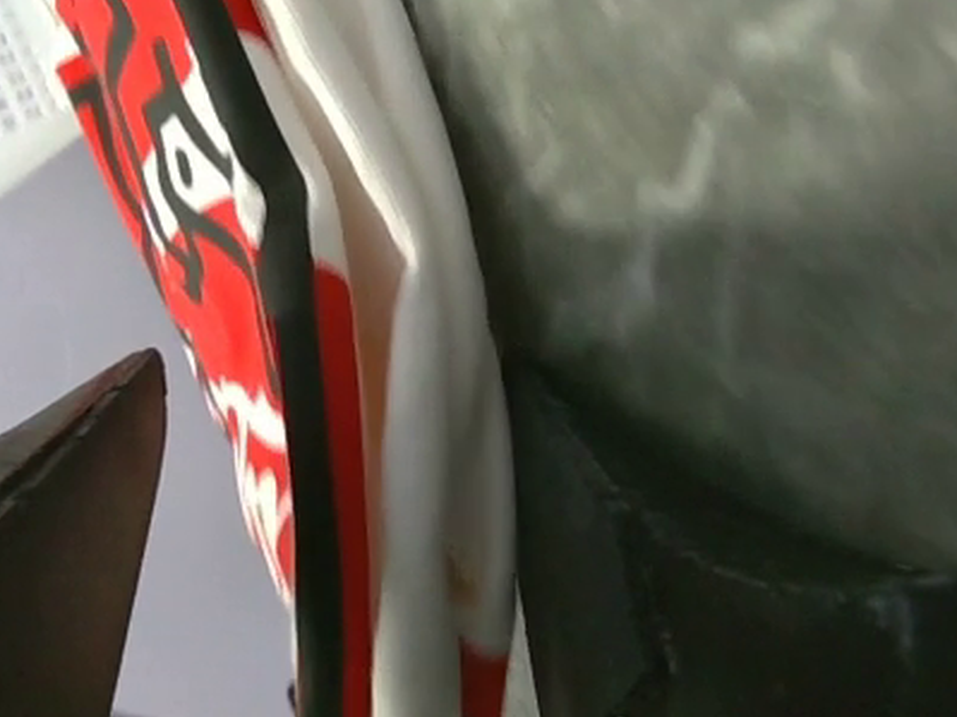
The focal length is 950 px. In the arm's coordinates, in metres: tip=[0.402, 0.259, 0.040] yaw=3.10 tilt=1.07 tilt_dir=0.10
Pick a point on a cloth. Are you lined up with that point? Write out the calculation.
Cloth: pixel (243, 75)
Going straight down, the gripper lands at: (468, 309)
Gap right in the picture ≈ -0.018 m
Gap up in the picture ≈ 0.051 m
Picture right, in the arm's axes = (cos(yaw), sin(yaw)) = (cos(3.10), sin(3.10)) = (-0.999, 0.042)
Picture up, in the arm's axes = (-sin(yaw), cos(yaw)) = (-0.042, -0.999)
Move = gap right × picture right + gap up × picture up = -0.018 × (-0.999, 0.042) + 0.051 × (-0.042, -0.999) = (0.016, -0.052) m
Goal = tip + move = (0.402, 0.259) + (0.016, -0.052) = (0.418, 0.207) m
Distance to move = √(0.016² + (-0.052)²) = 0.054 m
Lined up (within 0.02 m)? 0.054 ≥ 0.02, so no
